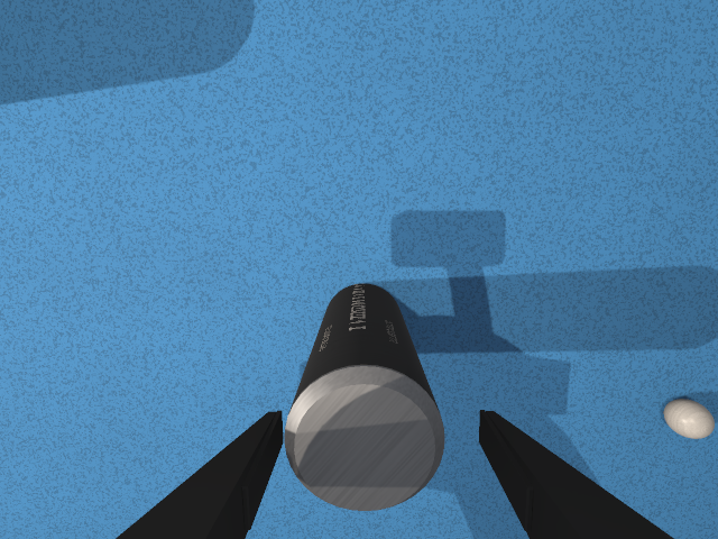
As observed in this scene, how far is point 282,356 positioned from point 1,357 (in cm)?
20.4

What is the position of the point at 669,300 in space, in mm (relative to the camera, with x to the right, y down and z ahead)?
(215, 21, 237)

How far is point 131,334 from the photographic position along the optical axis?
0.801 ft

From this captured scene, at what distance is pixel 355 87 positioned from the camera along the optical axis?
215 mm

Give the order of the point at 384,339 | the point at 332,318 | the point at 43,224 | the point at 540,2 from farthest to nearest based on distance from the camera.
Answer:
the point at 43,224
the point at 540,2
the point at 332,318
the point at 384,339

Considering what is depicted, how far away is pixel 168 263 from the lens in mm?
235

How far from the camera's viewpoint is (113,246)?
234 mm

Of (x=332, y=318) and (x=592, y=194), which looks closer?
(x=332, y=318)

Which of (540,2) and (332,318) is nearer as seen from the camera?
(332,318)

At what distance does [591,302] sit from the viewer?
0.779 feet

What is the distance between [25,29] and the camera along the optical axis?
0.211 metres

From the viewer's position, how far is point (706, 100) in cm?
21.5

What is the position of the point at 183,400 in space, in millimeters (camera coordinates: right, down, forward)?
(-130, 97, 253)

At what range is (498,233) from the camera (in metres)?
0.230

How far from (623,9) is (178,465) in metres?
0.432

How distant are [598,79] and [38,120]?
35.7 cm

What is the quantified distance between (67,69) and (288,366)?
239mm

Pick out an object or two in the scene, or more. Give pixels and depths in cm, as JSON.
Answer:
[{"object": "can", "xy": [364, 408], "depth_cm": 10.6}, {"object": "ball", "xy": [689, 418], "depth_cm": 22.9}]
